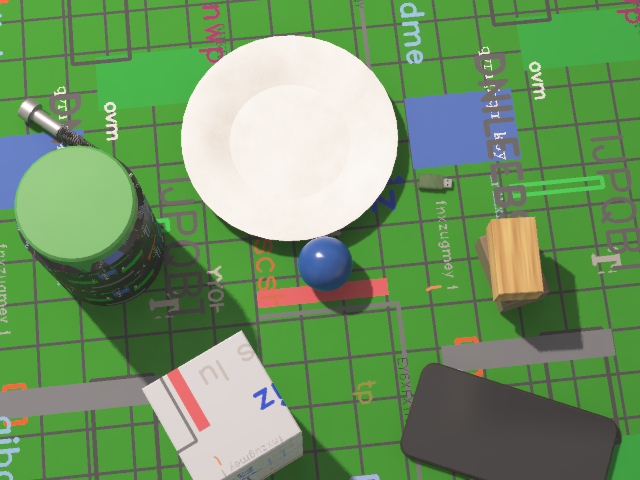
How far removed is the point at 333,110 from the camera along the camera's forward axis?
0.967 m

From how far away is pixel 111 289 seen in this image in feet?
2.860

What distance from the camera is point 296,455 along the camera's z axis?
0.864m

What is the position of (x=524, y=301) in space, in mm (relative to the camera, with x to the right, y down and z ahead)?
(158, 48, 911)

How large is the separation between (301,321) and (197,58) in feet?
0.782

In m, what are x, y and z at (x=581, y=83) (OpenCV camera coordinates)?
(0.217, -0.130, 0.979)

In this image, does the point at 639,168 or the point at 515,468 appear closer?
the point at 515,468

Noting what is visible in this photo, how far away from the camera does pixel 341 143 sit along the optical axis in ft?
3.150

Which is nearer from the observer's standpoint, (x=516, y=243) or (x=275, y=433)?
(x=275, y=433)

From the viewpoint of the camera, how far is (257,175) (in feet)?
3.125

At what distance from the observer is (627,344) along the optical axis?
3.039ft

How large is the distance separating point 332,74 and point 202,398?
35.6 cm

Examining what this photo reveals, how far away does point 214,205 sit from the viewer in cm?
93.2

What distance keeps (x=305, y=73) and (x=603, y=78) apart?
0.248 meters

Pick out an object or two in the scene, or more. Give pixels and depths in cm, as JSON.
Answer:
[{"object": "plug", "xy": [434, 182], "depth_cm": 95.1}, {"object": "phone", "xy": [503, 431], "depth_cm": 90.0}]

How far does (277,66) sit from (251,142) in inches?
2.65

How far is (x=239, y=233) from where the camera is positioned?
3.100 feet
